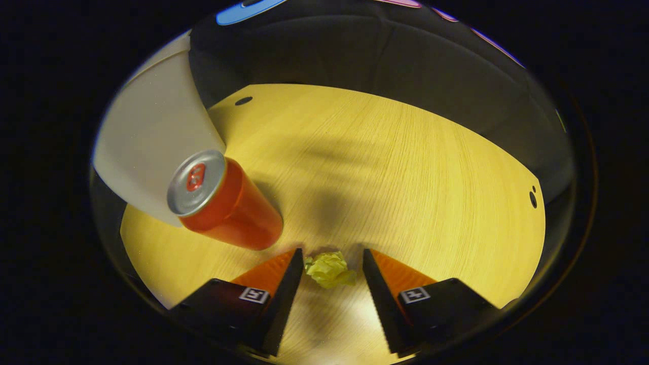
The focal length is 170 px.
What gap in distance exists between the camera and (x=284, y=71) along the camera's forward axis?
0.366 meters

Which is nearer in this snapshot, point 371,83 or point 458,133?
point 458,133

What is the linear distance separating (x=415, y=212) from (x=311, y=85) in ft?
1.521

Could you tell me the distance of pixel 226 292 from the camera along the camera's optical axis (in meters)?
0.057

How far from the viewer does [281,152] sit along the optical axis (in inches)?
9.13

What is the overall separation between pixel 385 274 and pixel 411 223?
0.328ft

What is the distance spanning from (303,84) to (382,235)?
50.5cm

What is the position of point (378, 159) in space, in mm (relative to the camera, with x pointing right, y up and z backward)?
(74, 44, -221)

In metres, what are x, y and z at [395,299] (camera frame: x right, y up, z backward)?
(0.037, -0.069, -0.061)

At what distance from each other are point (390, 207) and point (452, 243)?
0.349ft

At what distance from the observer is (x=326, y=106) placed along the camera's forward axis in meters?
0.308

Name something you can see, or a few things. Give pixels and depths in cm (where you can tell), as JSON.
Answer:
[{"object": "can", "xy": [223, 199]}, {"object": "yellow crumpled paper", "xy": [329, 269]}, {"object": "wooden table", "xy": [395, 167], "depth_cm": 21.3}]

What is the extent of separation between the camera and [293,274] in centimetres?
10.4

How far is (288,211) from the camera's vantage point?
0.595ft

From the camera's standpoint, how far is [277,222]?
0.153m

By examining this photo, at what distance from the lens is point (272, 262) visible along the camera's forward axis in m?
0.112

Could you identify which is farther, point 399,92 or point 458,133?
point 399,92

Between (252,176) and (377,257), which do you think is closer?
(377,257)
